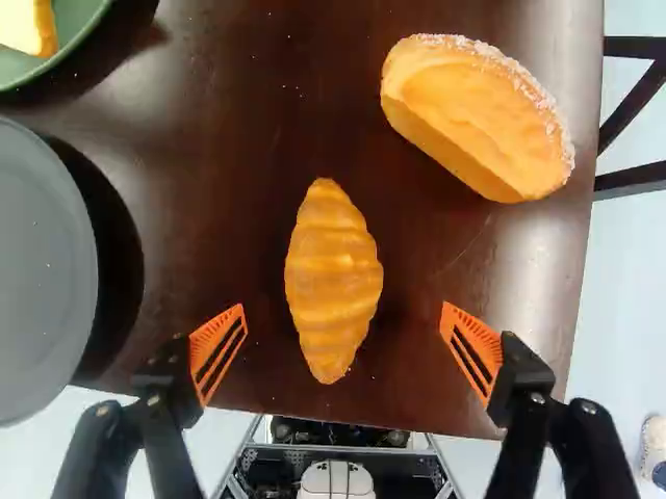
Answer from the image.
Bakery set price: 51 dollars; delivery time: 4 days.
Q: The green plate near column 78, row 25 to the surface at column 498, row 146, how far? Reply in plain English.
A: Approximately 32.9 cm.
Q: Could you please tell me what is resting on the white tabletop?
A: The tabletop is actually dark brown, and it holds bread-like items and plates.
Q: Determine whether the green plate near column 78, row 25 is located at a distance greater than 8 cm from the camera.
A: Yes.
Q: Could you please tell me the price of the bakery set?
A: The bakery set costs 51 dollars.
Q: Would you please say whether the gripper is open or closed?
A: It is open.
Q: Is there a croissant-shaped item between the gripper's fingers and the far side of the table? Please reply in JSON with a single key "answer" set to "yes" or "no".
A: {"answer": "yes"}
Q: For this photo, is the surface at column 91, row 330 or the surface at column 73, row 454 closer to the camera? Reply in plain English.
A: I'd say the surface at column 73, row 454.
